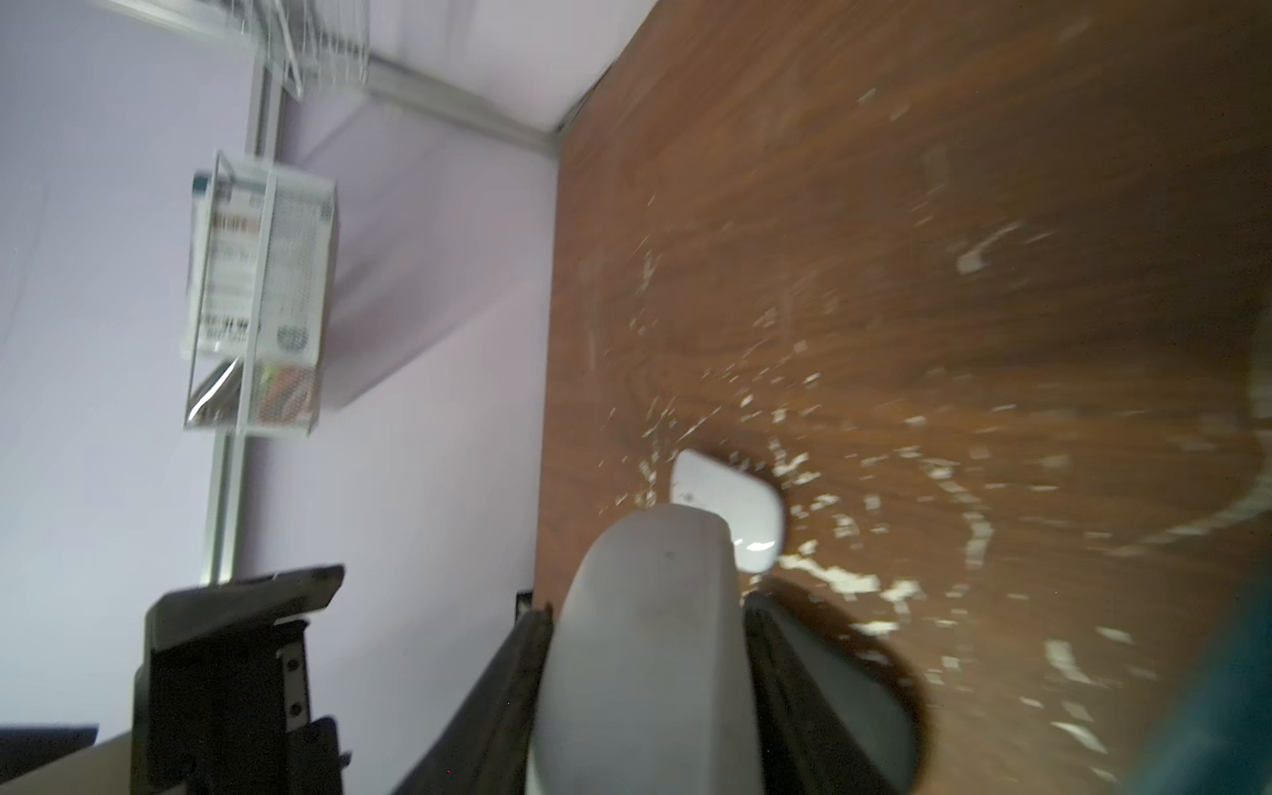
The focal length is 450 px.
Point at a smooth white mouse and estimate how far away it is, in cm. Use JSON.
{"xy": [709, 487], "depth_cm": 30.3}
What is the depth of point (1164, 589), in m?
0.142
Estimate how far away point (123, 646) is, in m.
0.507
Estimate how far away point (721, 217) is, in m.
0.344
